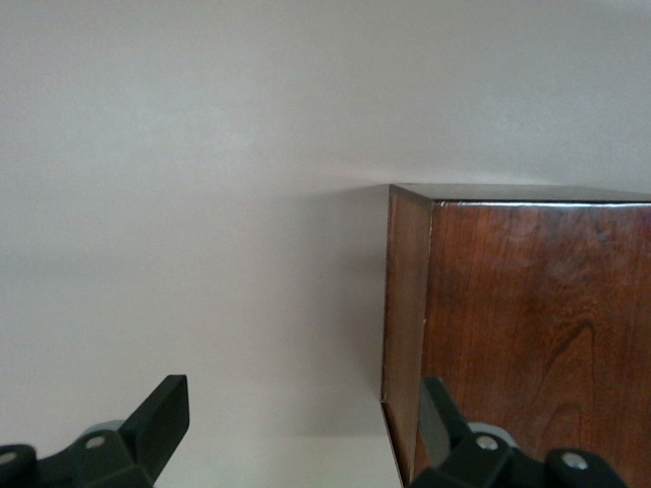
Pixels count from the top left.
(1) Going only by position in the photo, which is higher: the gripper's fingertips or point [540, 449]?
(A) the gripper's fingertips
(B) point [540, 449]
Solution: A
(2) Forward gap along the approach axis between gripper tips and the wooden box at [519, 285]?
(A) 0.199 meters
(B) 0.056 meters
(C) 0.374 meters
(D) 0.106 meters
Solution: A
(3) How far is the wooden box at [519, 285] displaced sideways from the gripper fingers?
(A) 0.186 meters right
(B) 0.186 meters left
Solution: A
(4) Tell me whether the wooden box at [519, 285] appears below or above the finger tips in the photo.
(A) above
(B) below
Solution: A
